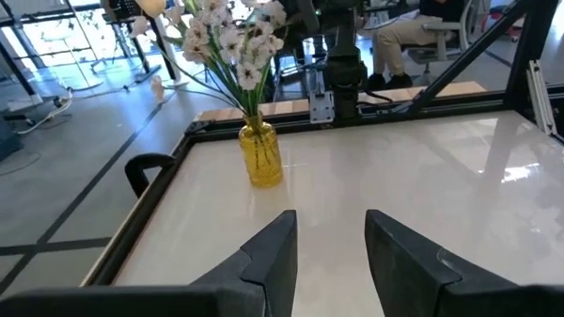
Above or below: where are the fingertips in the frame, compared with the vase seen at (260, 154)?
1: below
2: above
1
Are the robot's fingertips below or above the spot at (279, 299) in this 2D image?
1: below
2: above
2
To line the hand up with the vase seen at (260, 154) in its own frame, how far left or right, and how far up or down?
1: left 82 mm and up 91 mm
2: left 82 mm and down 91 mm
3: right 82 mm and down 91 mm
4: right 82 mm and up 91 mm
2
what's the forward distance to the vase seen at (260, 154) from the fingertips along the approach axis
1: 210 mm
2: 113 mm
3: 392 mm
3
